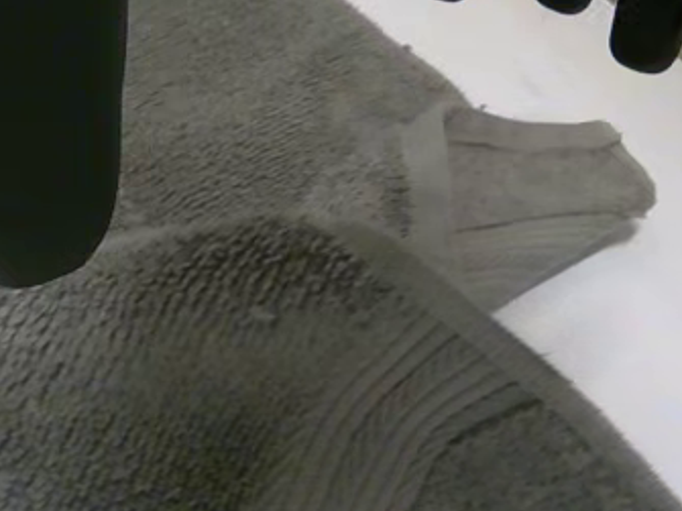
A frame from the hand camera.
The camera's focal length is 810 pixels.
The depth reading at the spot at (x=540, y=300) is 13.7 in.
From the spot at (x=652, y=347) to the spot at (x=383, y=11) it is 9.6 in.
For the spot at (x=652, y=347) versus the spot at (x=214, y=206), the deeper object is the spot at (x=652, y=347).
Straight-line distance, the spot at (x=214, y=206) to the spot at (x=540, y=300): 5.7 in.
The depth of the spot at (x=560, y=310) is 13.7 in.
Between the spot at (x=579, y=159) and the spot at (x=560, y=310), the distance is 4.2 in.
